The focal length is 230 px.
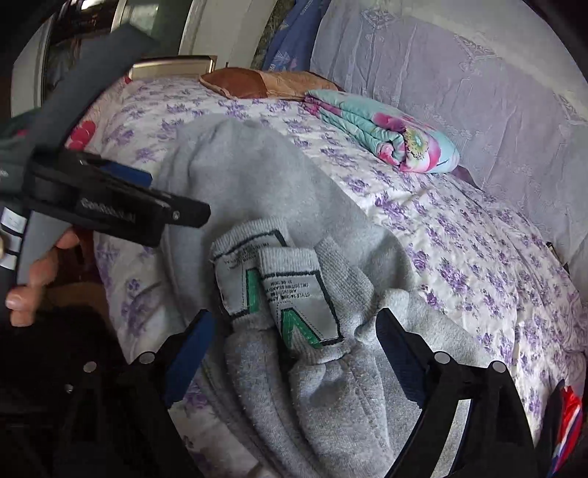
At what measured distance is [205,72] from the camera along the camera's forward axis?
107.1cm

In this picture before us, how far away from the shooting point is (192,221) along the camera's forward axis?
5.29 inches

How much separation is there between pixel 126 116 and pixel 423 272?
625mm

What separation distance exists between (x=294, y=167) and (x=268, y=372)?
0.191m

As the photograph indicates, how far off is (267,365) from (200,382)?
0.184 ft

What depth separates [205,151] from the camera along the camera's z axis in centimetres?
19.3

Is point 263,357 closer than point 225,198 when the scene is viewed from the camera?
Yes

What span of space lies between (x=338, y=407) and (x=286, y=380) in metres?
0.030

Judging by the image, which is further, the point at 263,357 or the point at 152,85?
the point at 152,85

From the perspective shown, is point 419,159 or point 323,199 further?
point 419,159

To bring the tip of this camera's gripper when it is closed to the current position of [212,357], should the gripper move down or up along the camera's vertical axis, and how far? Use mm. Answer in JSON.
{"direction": "down", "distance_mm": 30}

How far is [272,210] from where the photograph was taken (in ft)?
0.627

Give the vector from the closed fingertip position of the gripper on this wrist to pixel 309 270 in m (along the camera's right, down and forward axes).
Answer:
(0.007, -0.025, 0.002)

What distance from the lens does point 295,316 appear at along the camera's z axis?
0.112 m

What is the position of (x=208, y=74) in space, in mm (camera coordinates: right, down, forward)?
(-342, -689, 635)

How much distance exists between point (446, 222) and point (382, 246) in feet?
0.983

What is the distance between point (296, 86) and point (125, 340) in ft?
2.831

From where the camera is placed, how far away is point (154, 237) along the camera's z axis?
0.286 ft

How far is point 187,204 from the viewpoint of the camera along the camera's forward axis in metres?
0.126

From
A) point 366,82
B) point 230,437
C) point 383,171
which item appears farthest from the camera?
point 366,82

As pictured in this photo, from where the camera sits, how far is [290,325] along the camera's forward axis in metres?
0.110

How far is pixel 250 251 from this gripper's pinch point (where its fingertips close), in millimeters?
46

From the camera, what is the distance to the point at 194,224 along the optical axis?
0.460 ft

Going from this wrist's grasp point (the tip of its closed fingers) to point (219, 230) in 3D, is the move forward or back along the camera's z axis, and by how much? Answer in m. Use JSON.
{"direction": "forward", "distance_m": 0.040}

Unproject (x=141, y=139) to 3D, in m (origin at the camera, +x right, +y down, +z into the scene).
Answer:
(-0.242, -0.174, 0.262)

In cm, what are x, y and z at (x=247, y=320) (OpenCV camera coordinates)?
(-2.6, 3.8, 11.7)

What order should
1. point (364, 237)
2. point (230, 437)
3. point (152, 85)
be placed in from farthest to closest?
point (152, 85) → point (364, 237) → point (230, 437)
